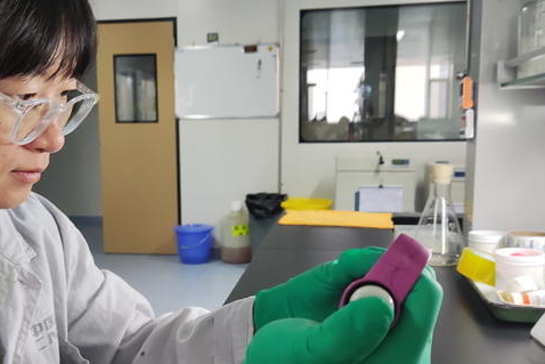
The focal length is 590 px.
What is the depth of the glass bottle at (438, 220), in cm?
140.3
